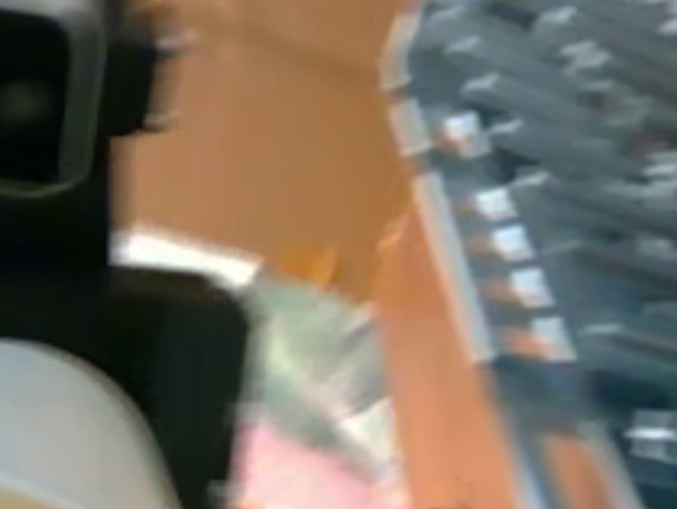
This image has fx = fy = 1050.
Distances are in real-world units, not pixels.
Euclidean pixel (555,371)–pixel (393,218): 54 cm
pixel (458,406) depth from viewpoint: 69 cm
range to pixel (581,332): 43 cm
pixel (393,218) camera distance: 94 cm
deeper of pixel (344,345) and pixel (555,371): Pixel (344,345)
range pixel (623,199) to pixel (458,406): 25 cm
